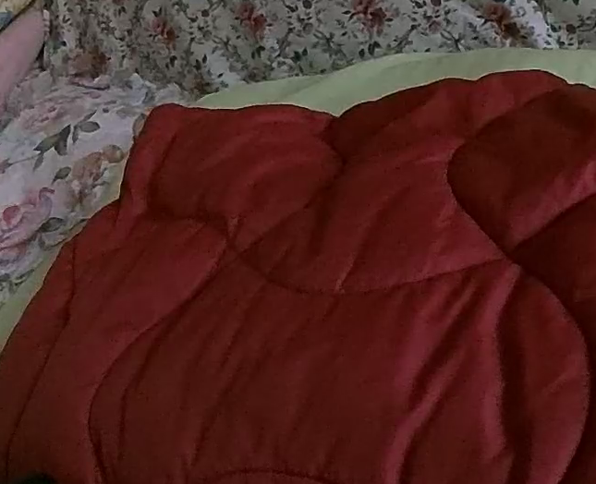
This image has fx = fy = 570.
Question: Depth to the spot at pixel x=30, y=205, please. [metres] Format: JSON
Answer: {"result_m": 0.675}

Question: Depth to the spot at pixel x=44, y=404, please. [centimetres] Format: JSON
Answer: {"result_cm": 26.0}

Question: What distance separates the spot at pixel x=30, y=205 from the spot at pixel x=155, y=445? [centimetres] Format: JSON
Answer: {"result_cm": 56.9}

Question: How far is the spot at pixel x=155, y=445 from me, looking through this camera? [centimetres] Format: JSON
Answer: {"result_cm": 20.3}

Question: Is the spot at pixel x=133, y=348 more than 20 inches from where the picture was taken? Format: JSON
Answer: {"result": false}

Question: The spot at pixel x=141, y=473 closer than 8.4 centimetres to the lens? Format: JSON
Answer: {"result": false}

